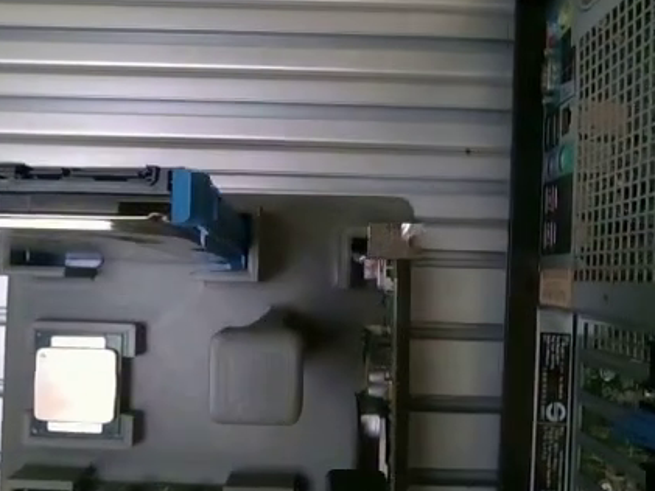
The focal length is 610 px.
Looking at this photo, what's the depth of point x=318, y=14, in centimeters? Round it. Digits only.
35
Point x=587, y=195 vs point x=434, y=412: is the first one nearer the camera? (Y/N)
Y.
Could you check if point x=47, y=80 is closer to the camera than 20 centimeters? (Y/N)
N.
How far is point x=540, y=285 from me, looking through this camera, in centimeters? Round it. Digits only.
31
